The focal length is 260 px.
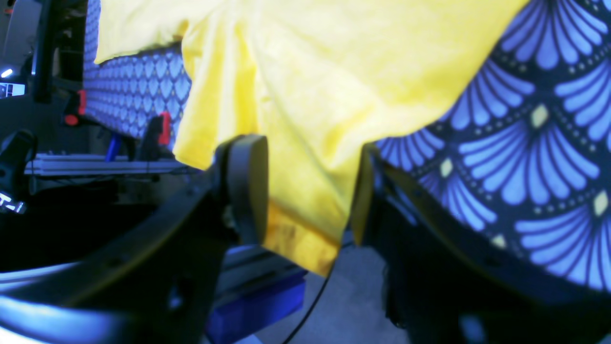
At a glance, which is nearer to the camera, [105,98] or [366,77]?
[366,77]

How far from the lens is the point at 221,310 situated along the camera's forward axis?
0.880 feet

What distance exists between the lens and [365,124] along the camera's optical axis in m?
0.11

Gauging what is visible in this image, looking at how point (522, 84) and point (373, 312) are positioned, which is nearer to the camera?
point (522, 84)

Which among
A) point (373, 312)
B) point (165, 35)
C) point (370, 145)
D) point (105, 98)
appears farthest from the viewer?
point (373, 312)

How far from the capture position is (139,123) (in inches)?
12.51

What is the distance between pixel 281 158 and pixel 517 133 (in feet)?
0.34

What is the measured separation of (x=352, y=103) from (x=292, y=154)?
0.142 ft

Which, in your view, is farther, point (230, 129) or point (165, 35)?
point (165, 35)

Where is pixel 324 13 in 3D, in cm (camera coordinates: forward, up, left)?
(12.6, 7.7, -0.9)

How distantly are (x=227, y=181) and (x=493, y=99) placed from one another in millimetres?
90

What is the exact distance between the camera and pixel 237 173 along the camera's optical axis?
86 mm

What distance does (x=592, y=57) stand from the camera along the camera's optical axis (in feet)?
0.23

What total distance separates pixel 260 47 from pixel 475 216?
0.14 metres

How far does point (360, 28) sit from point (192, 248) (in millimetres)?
109

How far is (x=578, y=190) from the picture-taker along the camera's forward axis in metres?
0.07

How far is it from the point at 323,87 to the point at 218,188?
0.07 meters

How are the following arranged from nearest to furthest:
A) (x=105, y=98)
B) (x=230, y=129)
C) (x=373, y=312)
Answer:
(x=230, y=129) < (x=105, y=98) < (x=373, y=312)

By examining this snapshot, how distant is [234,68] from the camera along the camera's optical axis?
0.17m

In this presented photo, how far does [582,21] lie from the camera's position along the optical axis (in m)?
0.07

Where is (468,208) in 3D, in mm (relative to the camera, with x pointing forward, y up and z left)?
(88, -12, -55)

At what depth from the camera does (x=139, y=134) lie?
0.32 m

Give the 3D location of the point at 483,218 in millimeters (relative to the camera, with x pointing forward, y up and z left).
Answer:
(86, -15, -58)
